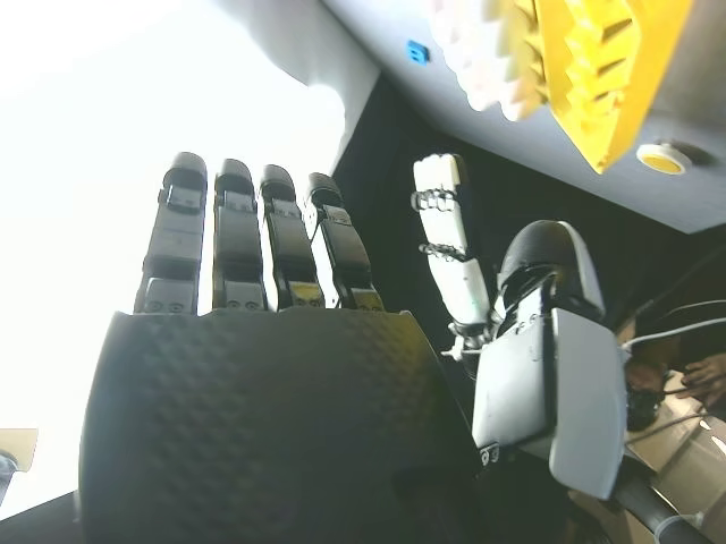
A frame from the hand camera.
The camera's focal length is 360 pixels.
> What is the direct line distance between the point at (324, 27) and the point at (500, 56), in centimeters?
Approximately 35.7 cm.
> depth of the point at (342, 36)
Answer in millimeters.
576 mm.
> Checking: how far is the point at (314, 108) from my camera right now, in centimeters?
Around 60.6 cm.
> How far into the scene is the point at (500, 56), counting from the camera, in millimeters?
The point at (500, 56) sits about 307 mm away.
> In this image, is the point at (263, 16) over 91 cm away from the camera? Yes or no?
No.
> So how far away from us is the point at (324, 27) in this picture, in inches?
The point at (324, 27) sits about 21.3 in away.
